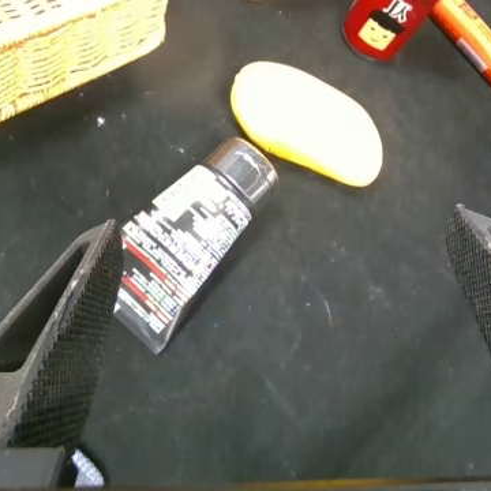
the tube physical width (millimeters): 54
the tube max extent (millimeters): 130
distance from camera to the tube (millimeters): 259
